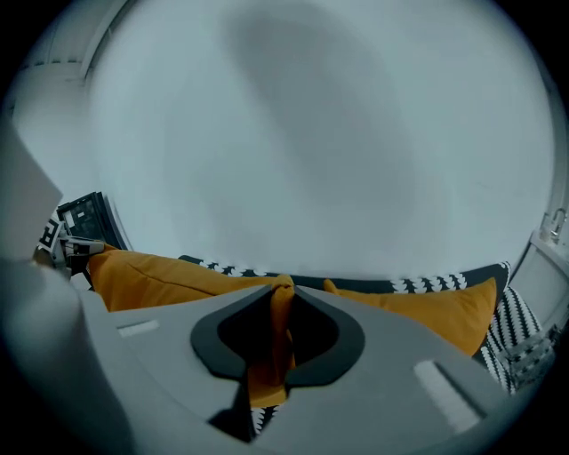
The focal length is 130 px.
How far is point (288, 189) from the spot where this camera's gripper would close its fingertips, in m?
0.215

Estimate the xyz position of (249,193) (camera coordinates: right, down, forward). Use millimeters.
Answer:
(-82, -75, 301)

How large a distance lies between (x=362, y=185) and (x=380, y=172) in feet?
0.149

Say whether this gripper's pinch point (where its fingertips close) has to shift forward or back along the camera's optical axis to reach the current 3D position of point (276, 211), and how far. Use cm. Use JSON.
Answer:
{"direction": "forward", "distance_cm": 19.9}

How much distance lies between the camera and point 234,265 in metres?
0.416

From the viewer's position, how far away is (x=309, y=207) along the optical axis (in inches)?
11.18

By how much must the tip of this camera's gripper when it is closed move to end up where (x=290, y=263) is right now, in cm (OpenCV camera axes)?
(2.2, 5.1, 25.3)

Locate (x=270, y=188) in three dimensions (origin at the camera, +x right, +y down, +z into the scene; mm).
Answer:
(-31, -80, 286)

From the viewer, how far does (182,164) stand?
0.308 meters

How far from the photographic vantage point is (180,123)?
257 millimetres

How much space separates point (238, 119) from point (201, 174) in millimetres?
169

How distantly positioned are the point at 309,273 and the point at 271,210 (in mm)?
202

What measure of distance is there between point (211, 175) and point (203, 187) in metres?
0.047

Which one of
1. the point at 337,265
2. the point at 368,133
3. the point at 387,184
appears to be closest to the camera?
the point at 368,133

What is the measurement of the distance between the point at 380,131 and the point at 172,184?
560 mm

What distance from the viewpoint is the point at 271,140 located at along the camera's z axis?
0.243 metres

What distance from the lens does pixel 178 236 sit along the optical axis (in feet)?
1.441

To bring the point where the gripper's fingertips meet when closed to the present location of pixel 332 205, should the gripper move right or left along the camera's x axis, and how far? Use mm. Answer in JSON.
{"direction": "right", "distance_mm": 108}

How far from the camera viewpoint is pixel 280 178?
27.1 centimetres

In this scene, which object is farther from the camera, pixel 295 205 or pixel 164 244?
pixel 164 244

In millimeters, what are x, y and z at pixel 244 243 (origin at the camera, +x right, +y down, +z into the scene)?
(-111, 49, 366)

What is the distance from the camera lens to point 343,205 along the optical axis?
0.265 metres

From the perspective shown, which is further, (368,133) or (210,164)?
(210,164)

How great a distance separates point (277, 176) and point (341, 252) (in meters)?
0.232

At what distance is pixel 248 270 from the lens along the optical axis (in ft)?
1.301

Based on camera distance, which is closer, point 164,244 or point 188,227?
point 188,227

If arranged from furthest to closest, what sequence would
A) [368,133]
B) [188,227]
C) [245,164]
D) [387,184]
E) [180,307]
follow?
[188,227], [245,164], [387,184], [368,133], [180,307]
